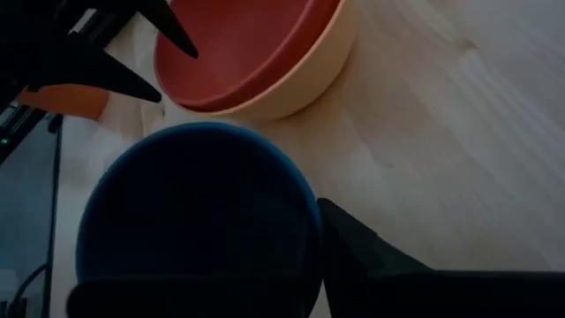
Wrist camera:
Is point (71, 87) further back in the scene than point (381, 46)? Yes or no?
Yes

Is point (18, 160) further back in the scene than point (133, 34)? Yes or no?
Yes

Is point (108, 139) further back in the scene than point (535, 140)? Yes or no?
Yes

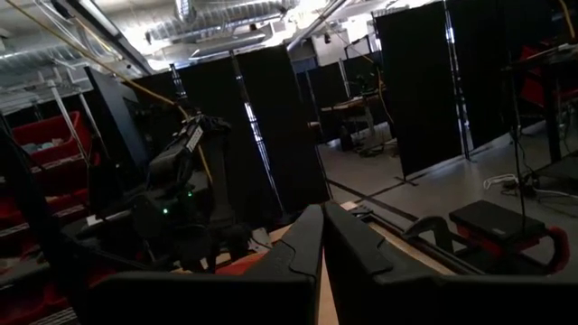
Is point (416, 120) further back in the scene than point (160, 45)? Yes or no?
No

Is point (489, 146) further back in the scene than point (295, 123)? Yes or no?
Yes

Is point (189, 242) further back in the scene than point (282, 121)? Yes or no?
No

